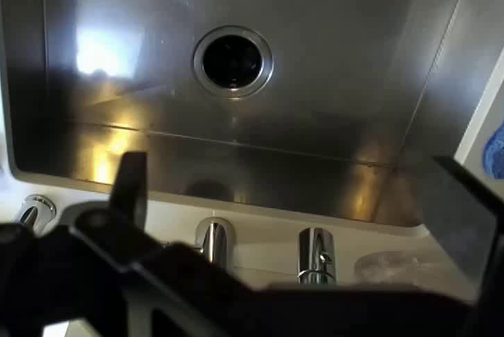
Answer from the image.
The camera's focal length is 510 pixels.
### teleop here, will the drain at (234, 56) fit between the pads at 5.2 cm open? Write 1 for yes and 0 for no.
0

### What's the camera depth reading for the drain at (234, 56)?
Roughly 76.1 cm

